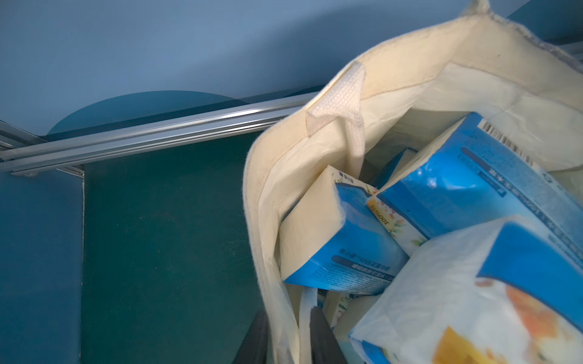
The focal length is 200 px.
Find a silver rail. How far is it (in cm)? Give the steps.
Location: (157, 129)
Edges: (157, 122), (162, 148)
Span in pixels = sqrt((162 - 157)**2 + (148 - 122)**2) = 26 px
Physical span ~ 4.5 cm
Distance from the camera = focal length * physical span / span in pixels = 200 * 4.5 / 26 = 34.6 cm
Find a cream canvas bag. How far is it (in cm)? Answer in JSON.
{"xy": [410, 79], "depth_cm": 12.8}
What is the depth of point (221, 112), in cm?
34.6
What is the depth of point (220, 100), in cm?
36.7
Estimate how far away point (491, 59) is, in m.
0.119
